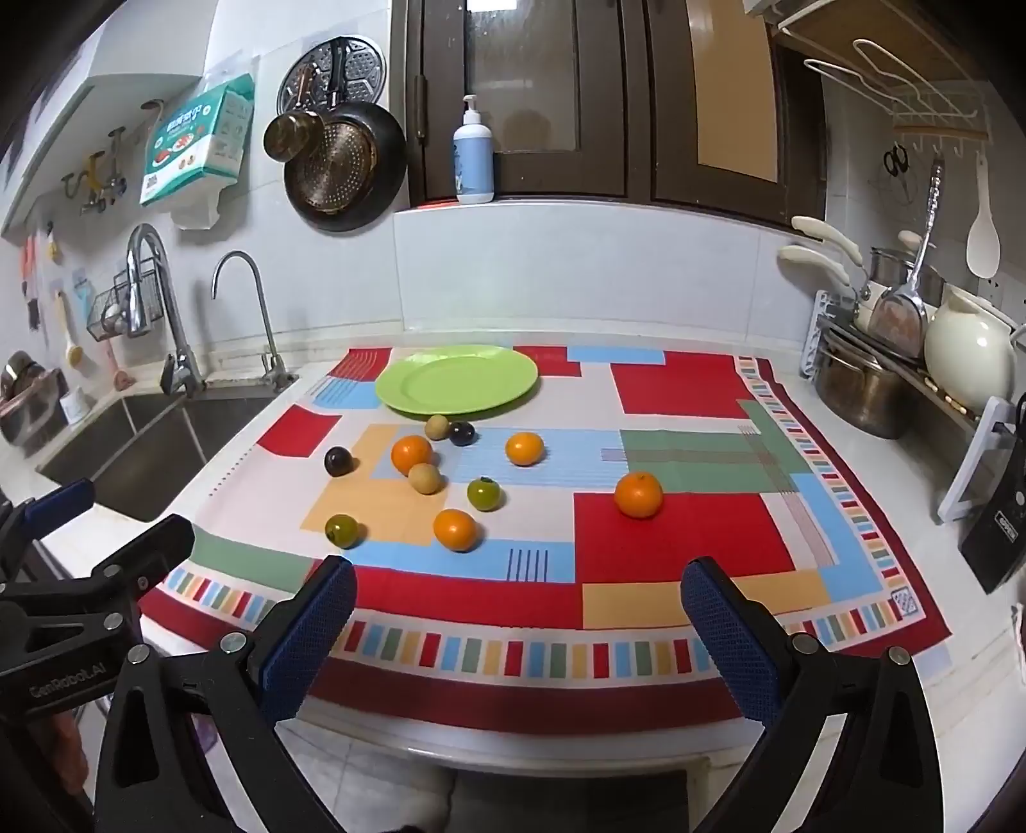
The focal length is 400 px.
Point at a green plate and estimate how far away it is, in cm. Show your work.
Location: (468, 377)
Edge pixels: (375, 387), (537, 373)
Span in pixels = sqrt((537 - 375)^2 + (387 - 373)^2) = 163 px
True span: about 21.6 cm
Depth = focal length * true span / span in pixels = 400 * 21.6 / 163 = 53.0 cm
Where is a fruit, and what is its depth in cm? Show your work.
Location: (639, 493)
Edge pixels: (613, 495), (662, 495)
Span in pixels = 662 - 613 = 49 px
True span: about 4.0 cm
Depth = focal length * true span / span in pixels = 400 * 4.0 / 49 = 32.7 cm
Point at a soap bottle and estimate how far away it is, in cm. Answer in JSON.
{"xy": [472, 143], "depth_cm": 45.5}
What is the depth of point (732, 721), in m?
0.162
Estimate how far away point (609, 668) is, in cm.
20.5
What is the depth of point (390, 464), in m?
0.385
